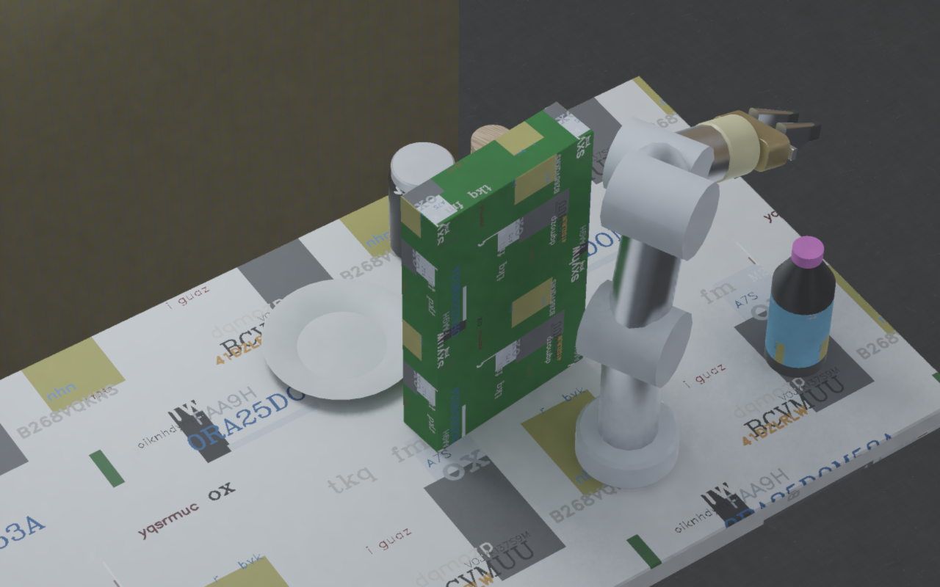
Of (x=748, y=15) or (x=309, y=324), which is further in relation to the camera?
(x=748, y=15)

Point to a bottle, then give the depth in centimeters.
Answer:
(800, 311), 316.1 centimeters

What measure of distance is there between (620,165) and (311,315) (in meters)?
0.459

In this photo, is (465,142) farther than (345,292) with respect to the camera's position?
Yes

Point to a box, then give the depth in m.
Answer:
[494,274], 3.043 m

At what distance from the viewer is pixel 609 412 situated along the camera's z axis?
3.096 m

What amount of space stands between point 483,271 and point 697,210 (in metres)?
0.219

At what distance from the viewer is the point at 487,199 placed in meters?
2.960

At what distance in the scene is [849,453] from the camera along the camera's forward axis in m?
3.169

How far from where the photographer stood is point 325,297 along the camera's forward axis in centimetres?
328.5

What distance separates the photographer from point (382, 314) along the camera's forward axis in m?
3.273

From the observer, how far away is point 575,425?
3.191 meters

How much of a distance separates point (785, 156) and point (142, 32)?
0.751 metres

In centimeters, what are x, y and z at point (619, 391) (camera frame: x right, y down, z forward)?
(13.8, 9.1, 306.5)

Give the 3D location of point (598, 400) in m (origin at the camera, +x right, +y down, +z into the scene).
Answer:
(0.122, 0.103, 3.165)

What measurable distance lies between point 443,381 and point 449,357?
2.9 centimetres

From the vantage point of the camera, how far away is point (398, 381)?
10.523ft

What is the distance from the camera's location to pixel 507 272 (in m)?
3.057

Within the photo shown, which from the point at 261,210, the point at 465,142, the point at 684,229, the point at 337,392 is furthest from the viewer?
the point at 465,142
